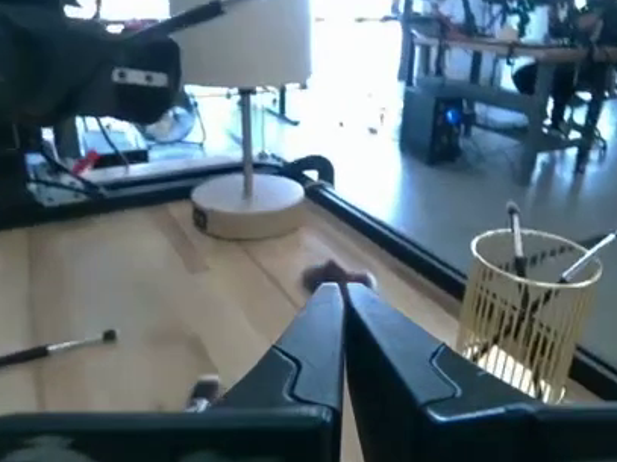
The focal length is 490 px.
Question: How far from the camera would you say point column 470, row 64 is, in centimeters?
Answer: 371.8

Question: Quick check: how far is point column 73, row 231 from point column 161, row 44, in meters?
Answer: 0.321

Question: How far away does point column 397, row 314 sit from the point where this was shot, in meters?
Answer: 0.088

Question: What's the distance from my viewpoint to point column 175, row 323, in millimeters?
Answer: 418

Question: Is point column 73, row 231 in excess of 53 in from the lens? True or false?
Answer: false

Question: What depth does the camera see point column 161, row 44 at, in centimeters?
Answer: 34.6

